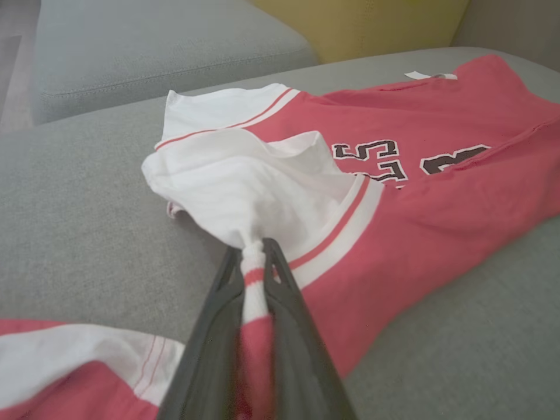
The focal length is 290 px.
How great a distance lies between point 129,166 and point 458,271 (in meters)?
0.25

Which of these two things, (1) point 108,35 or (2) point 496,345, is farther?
(1) point 108,35

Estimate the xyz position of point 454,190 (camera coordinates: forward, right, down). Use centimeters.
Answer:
(21.1, 12.3, -1.4)

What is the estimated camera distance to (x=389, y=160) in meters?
0.25

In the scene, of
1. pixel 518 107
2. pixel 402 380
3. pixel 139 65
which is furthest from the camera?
pixel 139 65

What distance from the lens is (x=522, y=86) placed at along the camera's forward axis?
37.4cm

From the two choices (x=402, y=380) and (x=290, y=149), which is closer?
(x=402, y=380)

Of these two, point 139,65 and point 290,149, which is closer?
point 290,149

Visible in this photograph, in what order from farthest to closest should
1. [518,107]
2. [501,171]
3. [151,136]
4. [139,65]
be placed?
[139,65] → [518,107] → [151,136] → [501,171]

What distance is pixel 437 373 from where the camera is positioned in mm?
153

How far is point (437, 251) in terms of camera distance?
0.18 meters

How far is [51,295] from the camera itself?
5.95 inches

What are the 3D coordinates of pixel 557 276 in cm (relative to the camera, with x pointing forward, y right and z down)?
(20.0, 18.8, 4.5)

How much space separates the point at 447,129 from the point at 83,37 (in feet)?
2.05

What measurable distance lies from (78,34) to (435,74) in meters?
0.63

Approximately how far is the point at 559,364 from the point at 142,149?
330 mm

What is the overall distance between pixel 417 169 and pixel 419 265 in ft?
0.33

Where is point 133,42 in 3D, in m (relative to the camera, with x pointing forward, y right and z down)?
(0.492, -0.262, -0.300)

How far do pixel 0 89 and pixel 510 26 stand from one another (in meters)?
1.73

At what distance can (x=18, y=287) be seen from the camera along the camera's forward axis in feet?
0.50

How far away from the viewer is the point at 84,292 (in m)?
0.15

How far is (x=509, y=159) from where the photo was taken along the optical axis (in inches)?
9.79

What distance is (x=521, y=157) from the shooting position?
0.25 m
